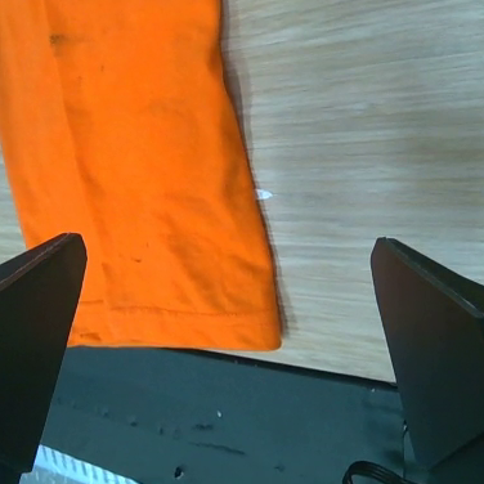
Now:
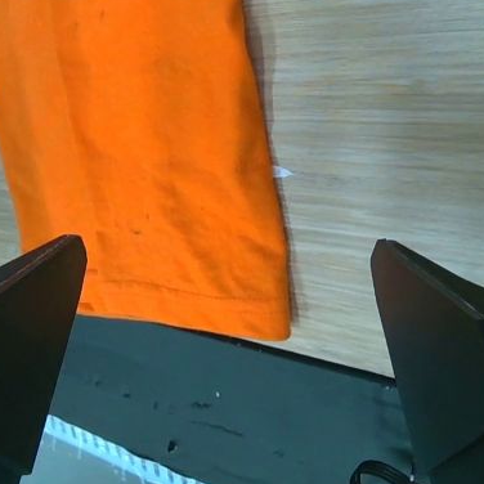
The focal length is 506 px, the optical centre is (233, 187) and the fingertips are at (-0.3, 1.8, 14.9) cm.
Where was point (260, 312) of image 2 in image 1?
[251, 324]
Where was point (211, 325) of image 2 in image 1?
[208, 341]
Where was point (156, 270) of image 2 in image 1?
[156, 295]
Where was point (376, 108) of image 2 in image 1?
[341, 131]
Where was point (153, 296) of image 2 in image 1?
[155, 319]
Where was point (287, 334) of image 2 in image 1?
[278, 344]
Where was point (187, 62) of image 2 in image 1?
[175, 103]
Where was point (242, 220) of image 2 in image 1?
[231, 240]
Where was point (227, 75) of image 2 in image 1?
[209, 111]
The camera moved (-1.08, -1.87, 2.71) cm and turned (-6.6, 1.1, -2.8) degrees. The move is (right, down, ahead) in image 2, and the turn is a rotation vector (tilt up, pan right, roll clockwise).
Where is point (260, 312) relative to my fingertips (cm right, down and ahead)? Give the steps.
In image 1: (251, 324)
Lens distortion: small
Corrected for the turn = (251, 324) rotated by (6.6, -1.1, 2.8) degrees = (236, 264)
Disparity in y = 264 - 312 = -48 px
Pixels from centre = 264 - 187 = 77 px
Depth = (focal length * move down - pixels from centre * move ahead) / disparity = (506 * (-1.87) - 77 * 2.71) / (-48) = (-946.22 - 208.67) / (-48) = -1154.89 / (-48) = 24.1 cm
Right of the camera = (x - centre x) * depth / focal length = (260 - 233) * 24.1 / 506 = 1.3 cm
Down from the camera = (y - centre y) * depth / focal length = (312 - 187) * 24.1 / 506 = 6.0 cm
From the fingertips = (right, down, depth) - fingertips = (1.3, 6.0, 24.1) - (-0.3, 1.8, 14.9) = (1.6, 4.2, 9.2) cm
Between the fingers? no
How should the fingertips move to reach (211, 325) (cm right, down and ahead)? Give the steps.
In image 1: (208, 341)
Lens distortion: small
Corrected for the turn = (208, 341) rotated by (6.6, -1.1, 2.8) degrees = (193, 278)
Disparity in y = 278 - 325 = -47 px
Pixels from centre = 278 - 187 = 91 px
Depth = (focal length * move down - pixels from centre * move ahead) / disparity = (506 * (-1.87) - 91 * 2.71) / (-47) = (-946.22 - 246.61) / (-47) = -1192.83 / (-47) = 25.4 cm
Right of the camera = (x - centre x) * depth / focal length = (211 - 233) * 25.4 / 506 = -1.1 cm
Down from the camera = (y - centre y) * depth / focal length = (325 - 187) * 25.4 / 506 = 6.9 cm
From the fingertips = (right, down, depth) - fingertips = (-1.1, 6.9, 25.4) - (-0.3, 1.8, 14.9) = (-0.8, 5.1, 10.5) cm
Between the fingers? no
